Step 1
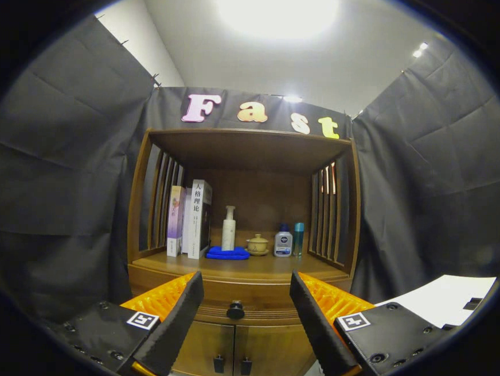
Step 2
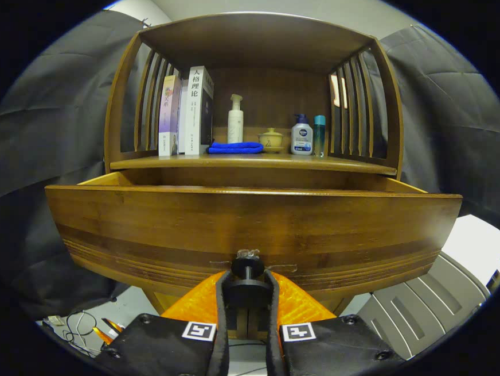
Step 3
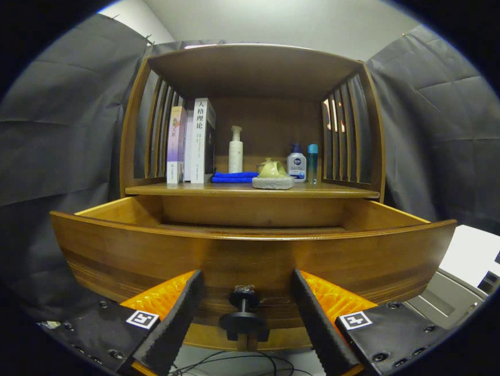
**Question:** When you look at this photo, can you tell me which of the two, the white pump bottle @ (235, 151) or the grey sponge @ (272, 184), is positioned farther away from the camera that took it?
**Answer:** the white pump bottle

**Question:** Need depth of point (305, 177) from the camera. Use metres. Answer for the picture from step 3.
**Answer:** about 0.584 metres

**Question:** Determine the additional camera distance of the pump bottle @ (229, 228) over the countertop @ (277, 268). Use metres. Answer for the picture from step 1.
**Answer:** about 0.158 metres

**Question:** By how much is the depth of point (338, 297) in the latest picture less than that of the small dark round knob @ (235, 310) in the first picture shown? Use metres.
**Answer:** 0.206 metres

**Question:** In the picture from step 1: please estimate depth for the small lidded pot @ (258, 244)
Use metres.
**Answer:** about 0.615 metres

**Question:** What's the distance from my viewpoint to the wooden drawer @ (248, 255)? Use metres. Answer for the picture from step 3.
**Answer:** about 0.137 metres

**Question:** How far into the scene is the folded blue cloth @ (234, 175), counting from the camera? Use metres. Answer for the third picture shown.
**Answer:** about 0.519 metres

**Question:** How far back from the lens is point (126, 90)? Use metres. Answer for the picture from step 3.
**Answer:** about 0.813 metres

